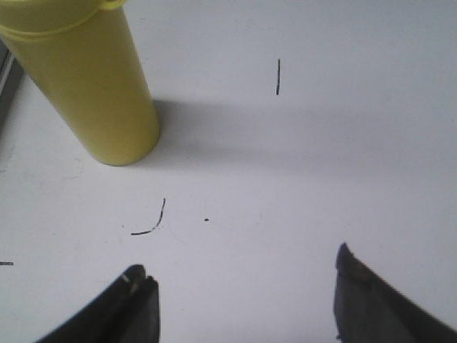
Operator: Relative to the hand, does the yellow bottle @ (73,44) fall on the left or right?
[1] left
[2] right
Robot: 1
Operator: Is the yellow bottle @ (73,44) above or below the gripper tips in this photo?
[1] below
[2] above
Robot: 2
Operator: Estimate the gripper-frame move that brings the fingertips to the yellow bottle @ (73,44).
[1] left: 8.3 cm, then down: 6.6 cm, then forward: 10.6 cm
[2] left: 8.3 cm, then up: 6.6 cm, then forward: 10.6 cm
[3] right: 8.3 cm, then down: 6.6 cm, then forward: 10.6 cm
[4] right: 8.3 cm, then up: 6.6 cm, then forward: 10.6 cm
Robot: 2
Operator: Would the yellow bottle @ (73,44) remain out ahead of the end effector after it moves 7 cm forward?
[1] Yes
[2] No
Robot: 1
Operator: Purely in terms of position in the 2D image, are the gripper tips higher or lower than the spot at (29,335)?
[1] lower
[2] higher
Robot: 2
